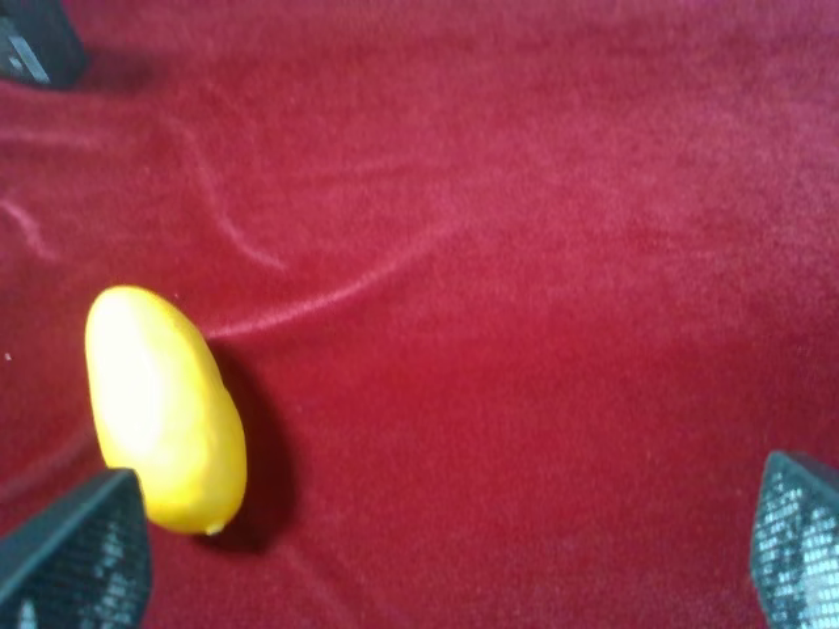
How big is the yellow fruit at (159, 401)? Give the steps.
Actual size ≈ 12.1 cm
Opposite edges: (121, 286), (203, 532)
Size in pixels = sqrt((203 - 121)^2 + (532 - 286)^2) = 259 px
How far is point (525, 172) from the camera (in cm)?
45.9
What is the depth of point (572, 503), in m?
0.358
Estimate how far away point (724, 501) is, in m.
0.354
